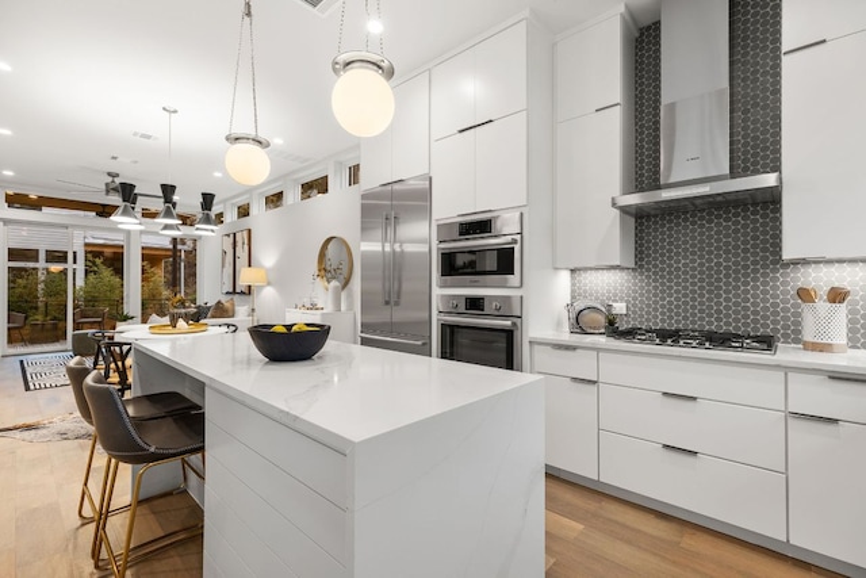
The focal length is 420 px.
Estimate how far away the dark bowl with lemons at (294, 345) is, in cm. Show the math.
Opposite edges: (248, 333), (330, 333)
Actual size ≈ 32.3 cm
Size in pixels = 330 - 248 = 82 px
Depth = focal length * actual size / size in pixels = 420 * 32.3 / 82 = 165.4 cm
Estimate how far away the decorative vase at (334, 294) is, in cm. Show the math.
Opposite edges: (335, 280), (335, 311)
Actual size ≈ 37.2 cm
Size in pixels = 311 - 280 = 31 px
Depth = focal length * actual size / size in pixels = 420 * 37.2 / 31 = 504.0 cm
